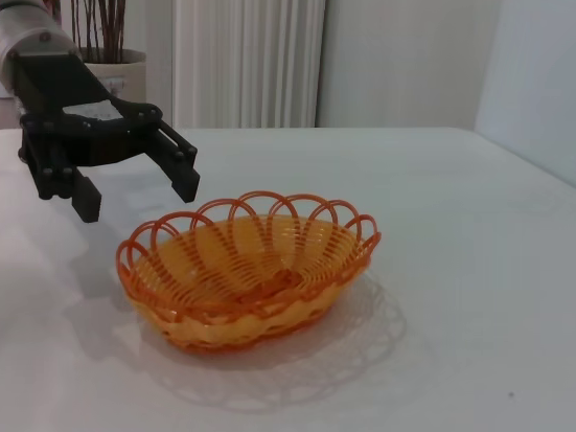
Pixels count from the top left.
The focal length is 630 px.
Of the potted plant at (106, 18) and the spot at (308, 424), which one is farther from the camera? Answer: The potted plant at (106, 18)
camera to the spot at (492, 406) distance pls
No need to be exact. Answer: 0.33 m
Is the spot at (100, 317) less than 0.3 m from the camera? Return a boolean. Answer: False
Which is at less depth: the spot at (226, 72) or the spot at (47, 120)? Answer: The spot at (47, 120)
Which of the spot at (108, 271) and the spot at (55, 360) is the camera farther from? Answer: The spot at (108, 271)
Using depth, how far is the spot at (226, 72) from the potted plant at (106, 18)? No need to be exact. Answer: 0.80 m
